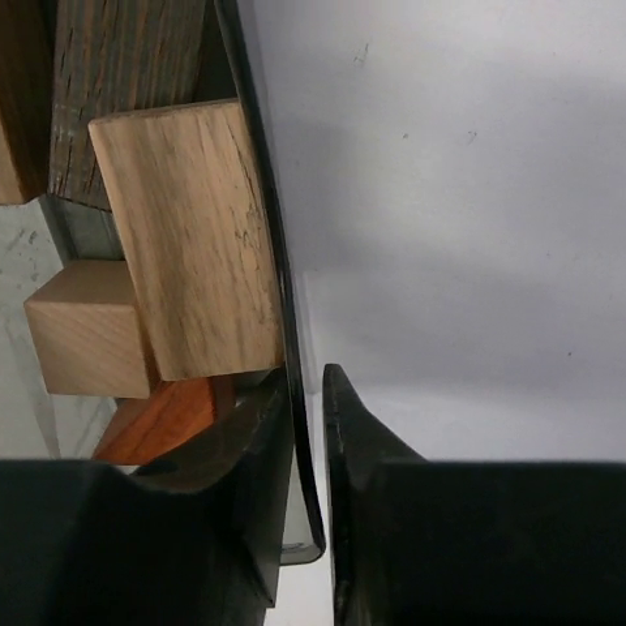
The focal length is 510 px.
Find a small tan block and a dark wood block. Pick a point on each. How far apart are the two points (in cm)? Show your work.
Small tan block: at (89, 326), depth ≈ 12.8 cm
Dark wood block: at (121, 78), depth ≈ 10.3 cm
Difference across the image ≈ 5.4 cm
Depth difference = 12.8 − 10.3 = 2.5 cm
Straight-line distance = √(difference across the image² + depth difference²) = √(5.4² + 2.5²) = 6.0 cm
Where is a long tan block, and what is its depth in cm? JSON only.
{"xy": [187, 235], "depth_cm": 11.0}
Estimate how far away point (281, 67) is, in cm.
13.0
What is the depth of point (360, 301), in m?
0.162
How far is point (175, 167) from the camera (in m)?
0.103
